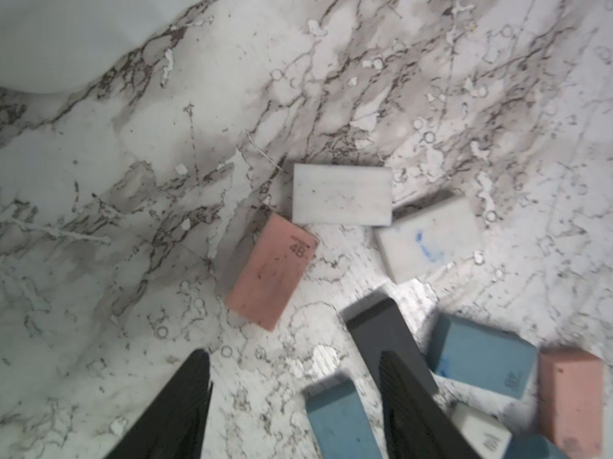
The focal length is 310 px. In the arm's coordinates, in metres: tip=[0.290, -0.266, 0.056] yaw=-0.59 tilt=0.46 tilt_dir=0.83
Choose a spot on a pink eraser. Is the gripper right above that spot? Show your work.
Pink eraser: pixel (270, 272)
Spot straight below the gripper: (282, 314)
Gap right in the picture ≈ -0.004 m
Gap up in the picture ≈ 0.017 m
Picture right, in the arm's axes = (cos(yaw), sin(yaw)) = (cos(-0.59), sin(-0.59)) = (0.831, -0.556)
Picture up, in the arm's axes = (-sin(yaw), cos(yaw)) = (0.556, 0.831)
Move = gap right × picture right + gap up × picture up = -0.004 × (0.831, -0.556) + 0.017 × (0.556, 0.831) = (0.006, 0.016) m
Goal = tip + move = (0.290, -0.266) + (0.006, 0.016) = (0.296, -0.250) m
Length of the move = √(0.006² + 0.016²) = 0.017 m
Lined up (within 0.02 m)? 0.017 < 0.02, so yes
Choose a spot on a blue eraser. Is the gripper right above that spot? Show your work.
Blue eraser: pixel (340, 420)
Spot straight below the gripper: (282, 314)
Gap right in the picture ≈ 0.025 m
Gap up in the picture ≈ -0.045 m
Picture right, in the arm's axes = (cos(yaw), sin(yaw)) = (cos(-0.59), sin(-0.59)) = (0.831, -0.556)
Picture up, in the arm's axes = (-sin(yaw), cos(yaw)) = (0.556, 0.831)
Move = gap right × picture right + gap up × picture up = 0.025 × (0.831, -0.556) + (-0.045) × (0.556, 0.831) = (-0.004, -0.051) m
Goal = tip + move = (0.290, -0.266) + (-0.004, -0.051) = (0.286, -0.317) m
Length of the move = √((-0.004)² + (-0.051)²) = 0.051 m
Lined up (within 0.02 m)? 0.051 ≥ 0.02, so no
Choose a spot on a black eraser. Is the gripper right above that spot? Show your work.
Black eraser: pixel (382, 334)
Spot straight below the gripper: (282, 314)
Gap right in the picture ≈ 0.044 m
Gap up in the picture ≈ -0.009 m
Picture right, in the arm's axes = (cos(yaw), sin(yaw)) = (cos(-0.59), sin(-0.59)) = (0.831, -0.556)
Picture up, in the arm's axes = (-sin(yaw), cos(yaw)) = (0.556, 0.831)
Move = gap right × picture right + gap up × picture up = 0.044 × (0.831, -0.556) + (-0.009) × (0.556, 0.831) = (0.032, -0.032) m
Goal = tip + move = (0.290, -0.266) + (0.032, -0.032) = (0.322, -0.298) m
Length of the move = √(0.032² + (-0.032)²) = 0.045 m
Lined up (within 0.02 m)? 0.045 ≥ 0.02, so no
